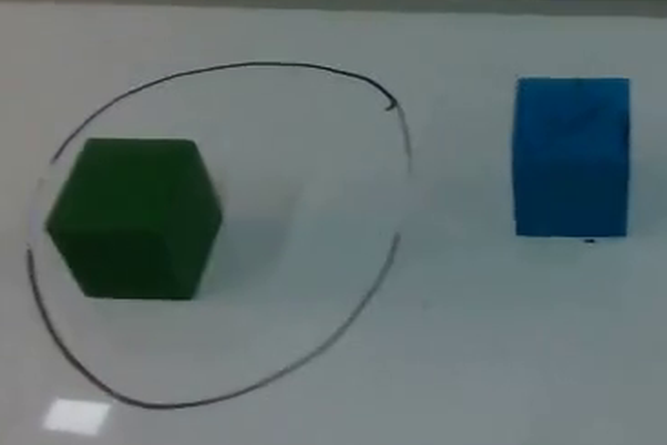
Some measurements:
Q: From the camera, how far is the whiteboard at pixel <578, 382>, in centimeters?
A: 43.3 centimeters
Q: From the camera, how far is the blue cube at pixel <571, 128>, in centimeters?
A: 45.2 centimeters
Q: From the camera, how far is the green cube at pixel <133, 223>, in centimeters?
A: 44.2 centimeters
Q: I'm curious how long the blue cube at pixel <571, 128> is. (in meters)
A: 0.067 meters
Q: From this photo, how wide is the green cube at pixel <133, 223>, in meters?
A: 0.073 meters
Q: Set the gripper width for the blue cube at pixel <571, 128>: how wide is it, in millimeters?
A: 46 millimeters
